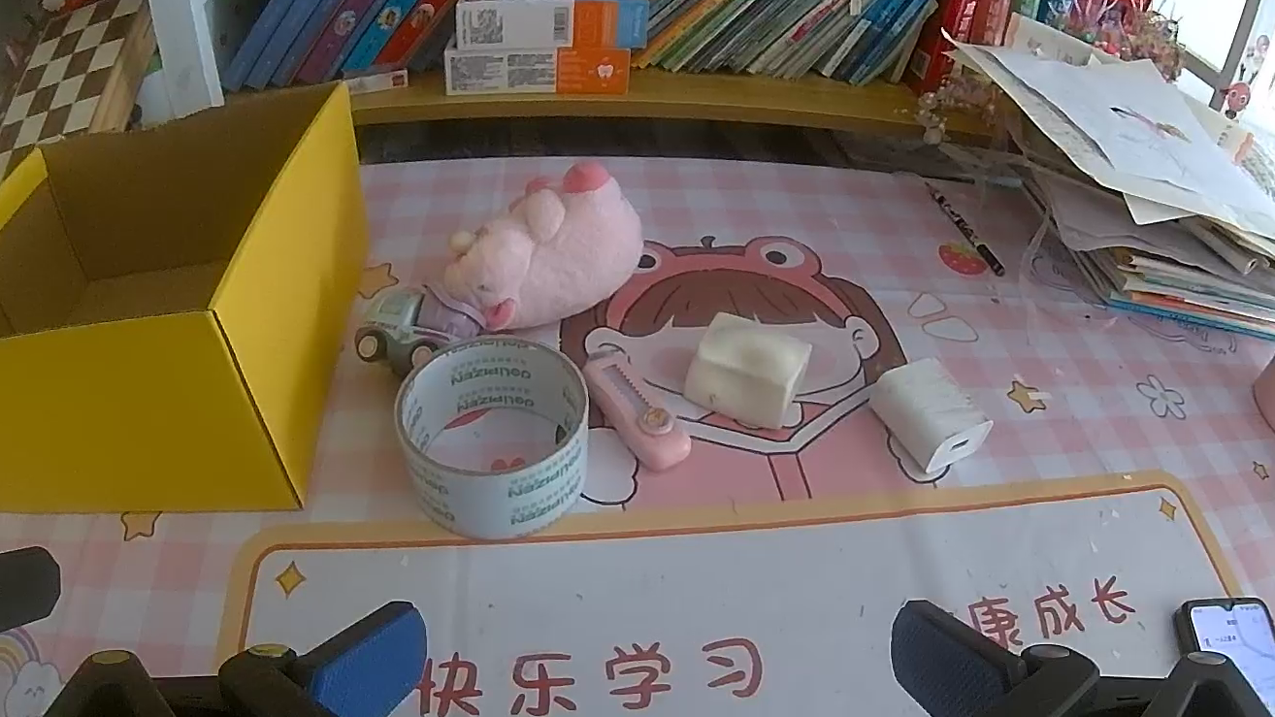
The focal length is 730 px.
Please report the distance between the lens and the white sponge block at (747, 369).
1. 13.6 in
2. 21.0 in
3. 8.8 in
1.
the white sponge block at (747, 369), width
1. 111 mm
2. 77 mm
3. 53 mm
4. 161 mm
3.
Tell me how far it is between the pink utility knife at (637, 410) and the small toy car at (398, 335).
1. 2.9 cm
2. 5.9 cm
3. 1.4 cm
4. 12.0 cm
4.
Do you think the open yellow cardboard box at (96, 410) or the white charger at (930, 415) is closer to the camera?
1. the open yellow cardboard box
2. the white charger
1.
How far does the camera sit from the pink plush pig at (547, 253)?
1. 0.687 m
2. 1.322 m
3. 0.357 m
3.
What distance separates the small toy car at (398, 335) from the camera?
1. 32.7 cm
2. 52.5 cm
1.
